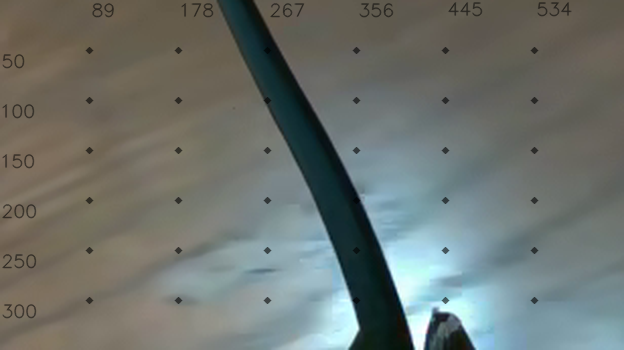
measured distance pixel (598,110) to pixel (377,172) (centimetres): 6.0
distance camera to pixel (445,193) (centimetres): 17.7
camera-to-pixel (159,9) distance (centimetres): 17.7
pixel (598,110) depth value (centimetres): 15.9
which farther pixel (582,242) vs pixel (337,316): pixel (337,316)
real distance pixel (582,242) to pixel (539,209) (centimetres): 1.5
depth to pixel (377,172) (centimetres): 18.0
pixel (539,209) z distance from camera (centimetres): 17.3
